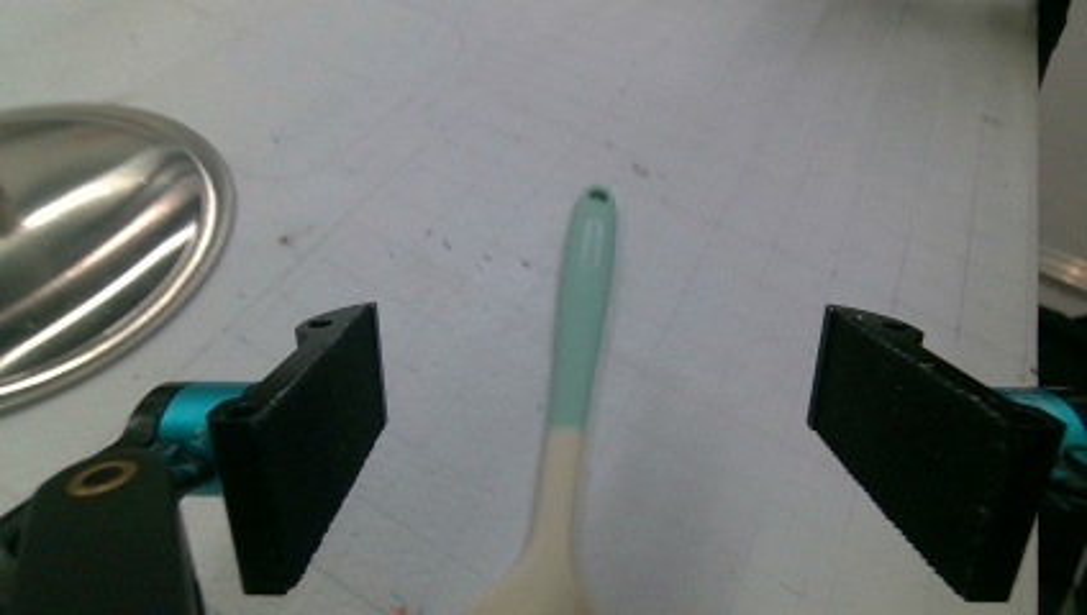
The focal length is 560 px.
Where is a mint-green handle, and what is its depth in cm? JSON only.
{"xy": [590, 237], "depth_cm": 21.8}
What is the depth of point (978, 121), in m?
0.29
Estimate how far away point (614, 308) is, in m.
0.20
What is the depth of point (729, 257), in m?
0.22
